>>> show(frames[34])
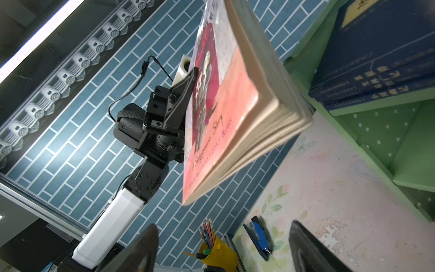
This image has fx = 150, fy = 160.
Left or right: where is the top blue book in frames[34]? Right
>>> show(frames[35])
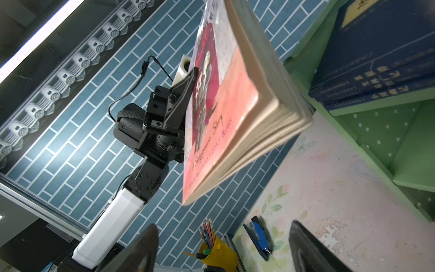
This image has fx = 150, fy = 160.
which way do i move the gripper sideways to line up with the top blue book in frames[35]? Right
